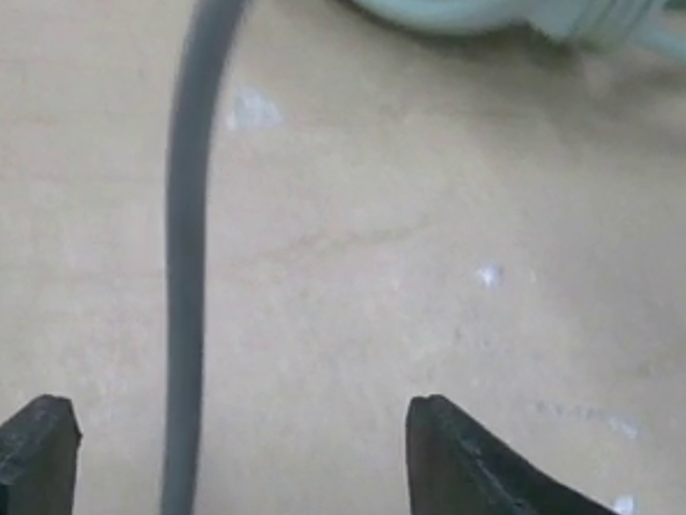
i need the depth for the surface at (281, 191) around 290 mm
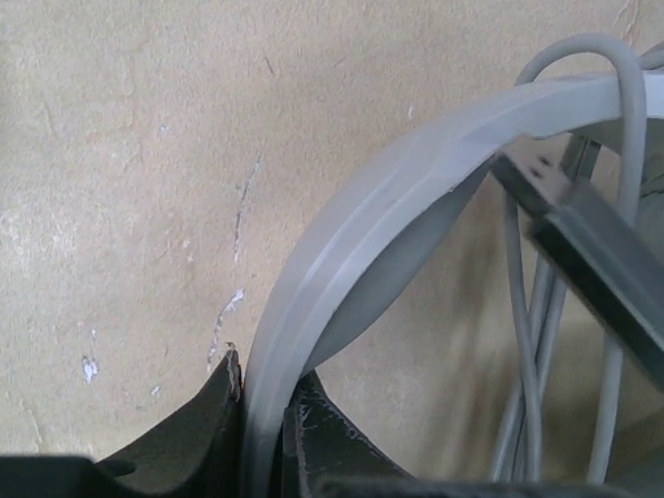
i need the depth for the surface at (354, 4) around 189 mm
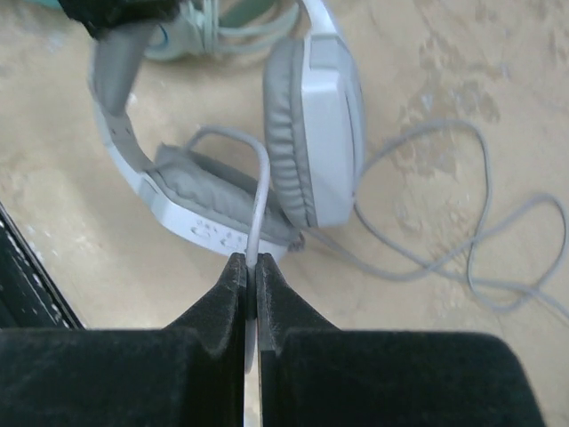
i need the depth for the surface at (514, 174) around 465 mm
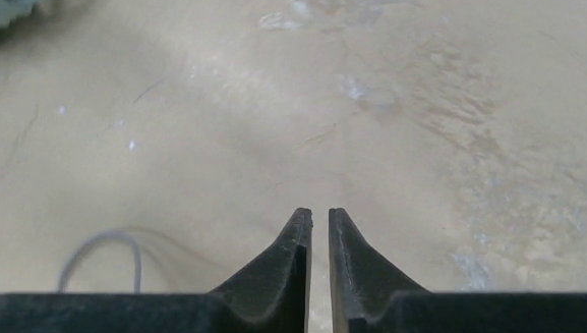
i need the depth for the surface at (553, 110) around 296 mm
